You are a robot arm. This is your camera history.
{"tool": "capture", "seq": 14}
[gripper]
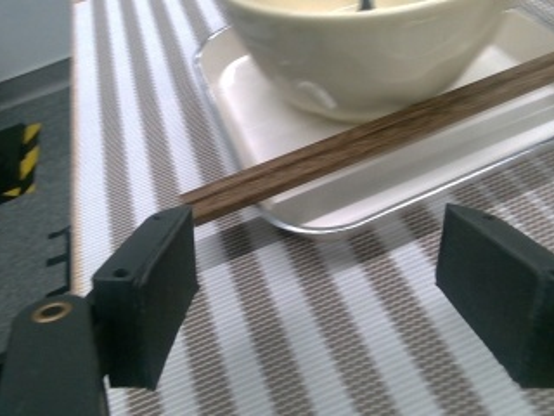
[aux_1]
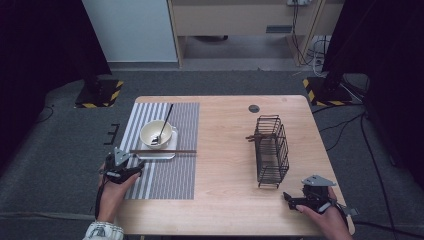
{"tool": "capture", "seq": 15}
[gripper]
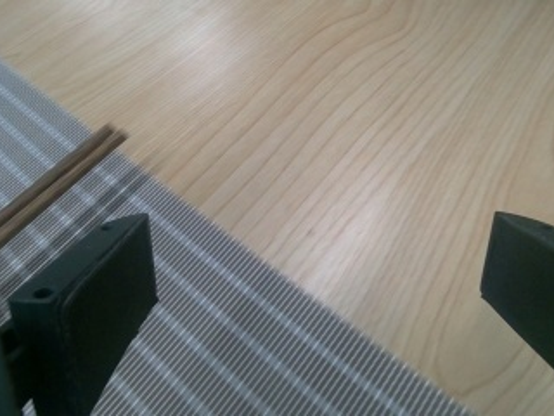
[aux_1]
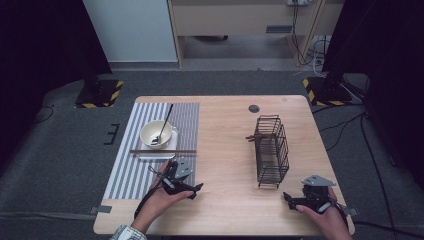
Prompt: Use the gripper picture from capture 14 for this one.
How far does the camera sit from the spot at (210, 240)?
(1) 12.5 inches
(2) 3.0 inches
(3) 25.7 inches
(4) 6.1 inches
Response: (4) 6.1 inches

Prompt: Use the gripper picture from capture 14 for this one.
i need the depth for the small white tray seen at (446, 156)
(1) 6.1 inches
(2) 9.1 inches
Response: (1) 6.1 inches

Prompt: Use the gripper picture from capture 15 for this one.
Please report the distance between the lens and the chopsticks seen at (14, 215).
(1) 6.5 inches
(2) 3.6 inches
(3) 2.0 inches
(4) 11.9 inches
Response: (1) 6.5 inches

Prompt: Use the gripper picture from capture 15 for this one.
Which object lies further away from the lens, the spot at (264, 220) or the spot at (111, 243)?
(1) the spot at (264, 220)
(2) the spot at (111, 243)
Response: (1) the spot at (264, 220)

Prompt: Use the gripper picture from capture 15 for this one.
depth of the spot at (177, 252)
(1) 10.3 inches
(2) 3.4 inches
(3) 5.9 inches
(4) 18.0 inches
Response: (3) 5.9 inches

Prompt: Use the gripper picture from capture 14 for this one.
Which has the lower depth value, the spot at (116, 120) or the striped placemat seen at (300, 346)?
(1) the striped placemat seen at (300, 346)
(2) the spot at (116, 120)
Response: (1) the striped placemat seen at (300, 346)

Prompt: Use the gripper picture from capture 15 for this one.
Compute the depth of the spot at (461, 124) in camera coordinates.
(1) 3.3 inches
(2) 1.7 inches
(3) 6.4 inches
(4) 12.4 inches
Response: (3) 6.4 inches

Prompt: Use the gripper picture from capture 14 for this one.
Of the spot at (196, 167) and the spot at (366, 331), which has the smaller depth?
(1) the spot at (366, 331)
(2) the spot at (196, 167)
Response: (1) the spot at (366, 331)

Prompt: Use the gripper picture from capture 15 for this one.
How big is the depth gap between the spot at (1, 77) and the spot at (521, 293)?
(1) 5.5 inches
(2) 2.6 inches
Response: (1) 5.5 inches

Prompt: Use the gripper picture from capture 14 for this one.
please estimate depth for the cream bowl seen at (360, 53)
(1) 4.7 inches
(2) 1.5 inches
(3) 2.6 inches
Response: (1) 4.7 inches

